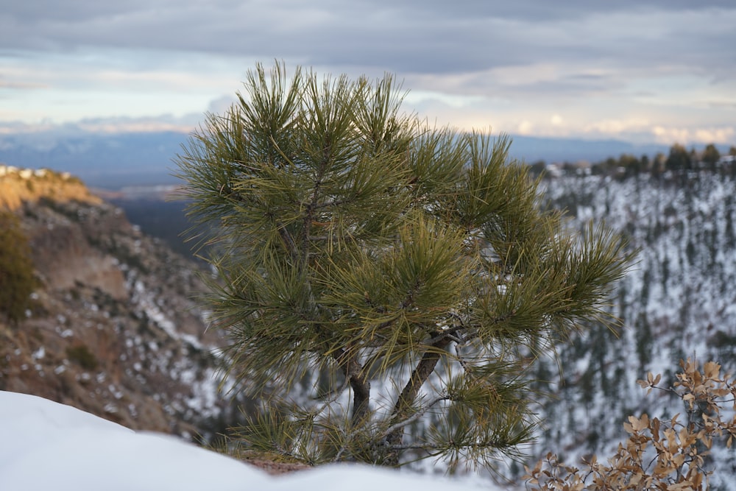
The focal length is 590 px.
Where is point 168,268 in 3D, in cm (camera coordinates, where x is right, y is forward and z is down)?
(-982, 2927, 113)

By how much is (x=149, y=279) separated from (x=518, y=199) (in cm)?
2670

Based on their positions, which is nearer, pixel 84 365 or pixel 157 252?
pixel 84 365

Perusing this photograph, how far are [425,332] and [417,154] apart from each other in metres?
1.04

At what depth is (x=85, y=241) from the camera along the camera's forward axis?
26406 millimetres

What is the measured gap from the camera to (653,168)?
1442 inches

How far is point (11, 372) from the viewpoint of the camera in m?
16.6

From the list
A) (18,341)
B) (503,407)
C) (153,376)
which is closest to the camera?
(503,407)

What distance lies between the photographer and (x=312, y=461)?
342 centimetres

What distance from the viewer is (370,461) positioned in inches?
134

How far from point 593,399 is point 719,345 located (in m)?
5.89

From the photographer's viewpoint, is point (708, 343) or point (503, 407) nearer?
point (503, 407)

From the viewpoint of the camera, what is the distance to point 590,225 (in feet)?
11.0

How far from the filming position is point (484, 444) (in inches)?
134

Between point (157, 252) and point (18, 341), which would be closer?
point (18, 341)

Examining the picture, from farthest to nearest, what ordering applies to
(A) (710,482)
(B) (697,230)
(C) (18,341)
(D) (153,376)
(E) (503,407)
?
(B) (697,230) > (D) (153,376) > (C) (18,341) > (E) (503,407) > (A) (710,482)

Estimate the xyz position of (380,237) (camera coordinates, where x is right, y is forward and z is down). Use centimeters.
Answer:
(7, 324, -4)

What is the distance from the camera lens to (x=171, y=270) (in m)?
29.1

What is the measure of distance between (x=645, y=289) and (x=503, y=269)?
28.3m

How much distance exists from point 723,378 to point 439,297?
1.66m

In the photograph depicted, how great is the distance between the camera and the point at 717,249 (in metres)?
27.9

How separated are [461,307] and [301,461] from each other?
4.28 ft

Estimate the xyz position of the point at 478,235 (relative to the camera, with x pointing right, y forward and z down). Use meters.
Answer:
(0.68, 3.68, -0.06)
